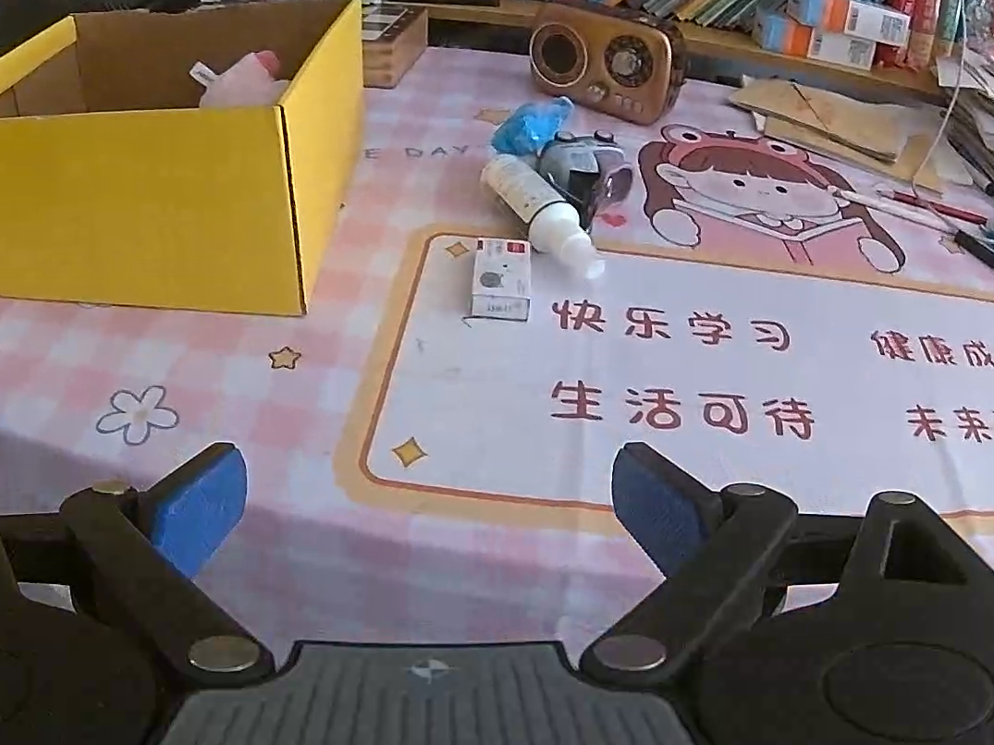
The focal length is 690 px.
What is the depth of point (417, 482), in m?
0.277
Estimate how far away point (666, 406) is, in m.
0.312
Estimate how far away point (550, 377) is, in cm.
32.7
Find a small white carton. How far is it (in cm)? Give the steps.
Location: (500, 281)
Opposite edges: (472, 277), (529, 281)
Size in the image = √((529 − 472)² + (281 − 277)²) = 57 px
Physical size ≈ 3.0 cm
Distance = focal length × physical size ÷ size in the image = 690 × 3.0 ÷ 57 = 36.3 cm
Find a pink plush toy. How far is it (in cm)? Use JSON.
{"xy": [247, 87], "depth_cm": 43.6}
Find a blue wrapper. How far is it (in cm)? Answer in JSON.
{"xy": [529, 124], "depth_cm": 43.1}
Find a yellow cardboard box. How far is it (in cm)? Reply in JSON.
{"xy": [127, 210], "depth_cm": 32.2}
